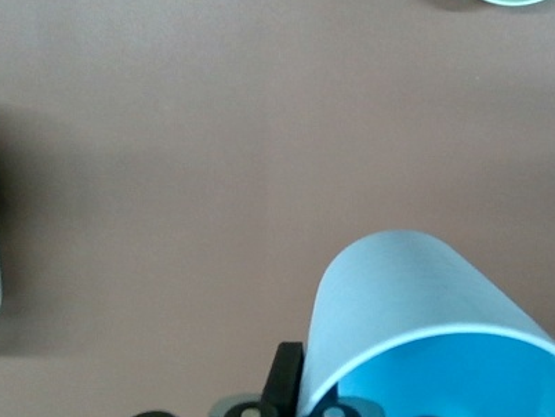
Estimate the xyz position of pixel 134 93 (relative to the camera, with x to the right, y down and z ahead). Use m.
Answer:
(-0.134, -0.110, 0.521)

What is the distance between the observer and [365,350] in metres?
0.118

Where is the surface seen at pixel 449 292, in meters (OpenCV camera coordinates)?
(0.044, 0.022, 0.135)

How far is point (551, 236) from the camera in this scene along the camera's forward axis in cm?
51.5

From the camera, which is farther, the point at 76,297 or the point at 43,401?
the point at 43,401

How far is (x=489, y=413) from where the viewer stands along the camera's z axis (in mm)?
174

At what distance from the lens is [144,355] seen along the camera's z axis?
61.2cm

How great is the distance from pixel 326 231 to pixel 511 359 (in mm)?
374

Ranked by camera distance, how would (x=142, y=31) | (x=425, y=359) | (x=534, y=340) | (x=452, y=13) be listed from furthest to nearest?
(x=142, y=31)
(x=452, y=13)
(x=425, y=359)
(x=534, y=340)

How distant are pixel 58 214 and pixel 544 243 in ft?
1.624

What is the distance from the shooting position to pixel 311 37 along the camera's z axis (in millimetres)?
485

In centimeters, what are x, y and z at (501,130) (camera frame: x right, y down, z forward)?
(21.5, -7.5, 48.9)

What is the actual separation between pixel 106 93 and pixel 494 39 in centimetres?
36.6

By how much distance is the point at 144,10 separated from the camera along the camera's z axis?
19.52 inches

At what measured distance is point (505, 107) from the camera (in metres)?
0.482

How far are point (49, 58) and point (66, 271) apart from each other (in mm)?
217

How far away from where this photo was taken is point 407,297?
13.5 cm

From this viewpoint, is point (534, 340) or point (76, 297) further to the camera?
point (76, 297)

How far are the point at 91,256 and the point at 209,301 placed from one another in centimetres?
12.9

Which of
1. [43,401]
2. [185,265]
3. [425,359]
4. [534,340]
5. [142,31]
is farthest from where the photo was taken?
[43,401]

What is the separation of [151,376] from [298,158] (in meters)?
0.301

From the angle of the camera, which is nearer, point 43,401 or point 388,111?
point 388,111

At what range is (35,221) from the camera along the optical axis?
22.63 inches
